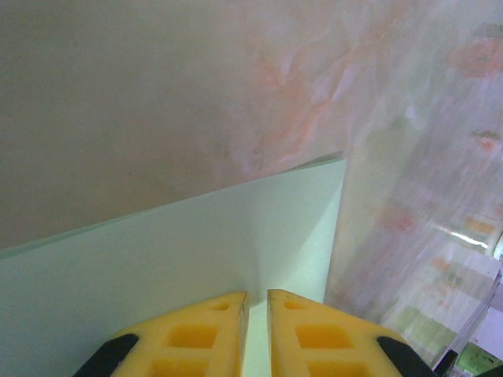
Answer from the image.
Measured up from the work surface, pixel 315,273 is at 0.0 centimeters.
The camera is 5.6 centimeters above the work surface.
